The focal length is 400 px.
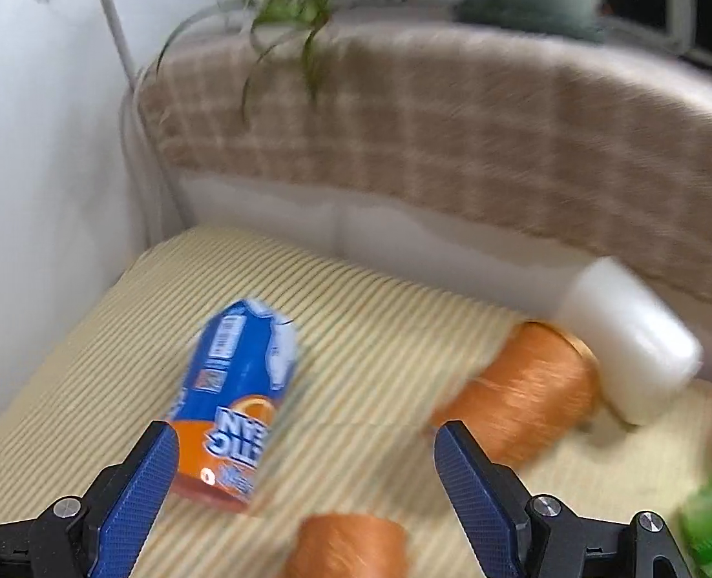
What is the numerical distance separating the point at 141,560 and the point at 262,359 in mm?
151

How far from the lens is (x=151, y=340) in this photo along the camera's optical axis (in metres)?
0.311

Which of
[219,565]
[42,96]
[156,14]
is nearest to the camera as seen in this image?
[219,565]

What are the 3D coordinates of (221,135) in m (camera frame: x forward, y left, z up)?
(0.354, 0.127, 0.152)

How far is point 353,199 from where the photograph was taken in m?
0.342

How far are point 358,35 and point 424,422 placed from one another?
26.6 centimetres

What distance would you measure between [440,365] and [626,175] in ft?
0.599

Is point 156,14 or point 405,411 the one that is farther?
point 156,14

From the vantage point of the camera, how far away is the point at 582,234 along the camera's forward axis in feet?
0.804

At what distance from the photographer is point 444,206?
29.4 cm

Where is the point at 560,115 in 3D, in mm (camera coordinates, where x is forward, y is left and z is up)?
(204, -127, 107)

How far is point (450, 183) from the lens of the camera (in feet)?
0.916

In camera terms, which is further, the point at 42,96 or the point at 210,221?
the point at 210,221

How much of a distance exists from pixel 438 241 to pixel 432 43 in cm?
15.9

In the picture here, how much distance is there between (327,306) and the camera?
32.4cm

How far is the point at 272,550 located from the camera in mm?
183

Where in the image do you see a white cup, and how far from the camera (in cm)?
[632, 354], 19.3 cm

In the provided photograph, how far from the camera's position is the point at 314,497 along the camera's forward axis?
20.7cm
